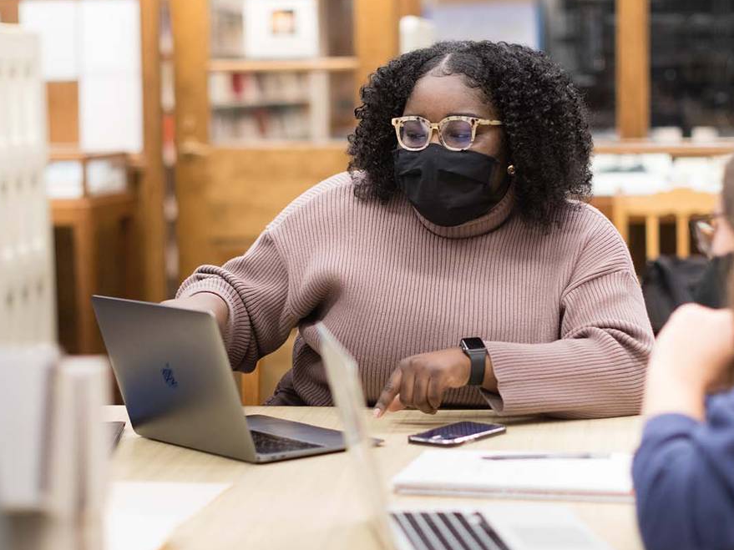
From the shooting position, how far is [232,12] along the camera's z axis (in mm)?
6177

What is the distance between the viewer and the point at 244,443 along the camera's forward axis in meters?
1.90

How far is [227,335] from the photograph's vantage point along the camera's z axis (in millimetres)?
2414

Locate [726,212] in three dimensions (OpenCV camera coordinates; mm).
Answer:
(370, -65, 1490)

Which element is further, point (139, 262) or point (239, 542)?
point (139, 262)

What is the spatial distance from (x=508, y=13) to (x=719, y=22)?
150cm

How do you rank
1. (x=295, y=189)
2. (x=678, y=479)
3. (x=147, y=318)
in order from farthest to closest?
(x=295, y=189), (x=147, y=318), (x=678, y=479)

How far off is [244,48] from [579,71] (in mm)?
1454

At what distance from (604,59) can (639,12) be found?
0.25m

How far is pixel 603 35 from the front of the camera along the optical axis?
621 centimetres

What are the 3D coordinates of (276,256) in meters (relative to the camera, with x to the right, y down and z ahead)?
(-0.16, -0.03, 2.51)

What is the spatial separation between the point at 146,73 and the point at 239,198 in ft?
2.18

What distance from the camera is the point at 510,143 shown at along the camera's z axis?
2381 mm

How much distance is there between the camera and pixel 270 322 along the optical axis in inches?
99.0

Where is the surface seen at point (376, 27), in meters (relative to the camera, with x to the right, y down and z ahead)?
(0.04, -1.05, 6.12)

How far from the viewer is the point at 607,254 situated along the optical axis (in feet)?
7.74

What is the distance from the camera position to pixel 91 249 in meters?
5.66

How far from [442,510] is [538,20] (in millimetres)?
5245

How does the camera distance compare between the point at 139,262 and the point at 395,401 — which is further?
the point at 139,262

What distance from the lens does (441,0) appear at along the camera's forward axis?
670cm

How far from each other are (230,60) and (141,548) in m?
4.92

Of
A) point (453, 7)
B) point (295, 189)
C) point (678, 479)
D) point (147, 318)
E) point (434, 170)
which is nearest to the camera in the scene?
point (678, 479)
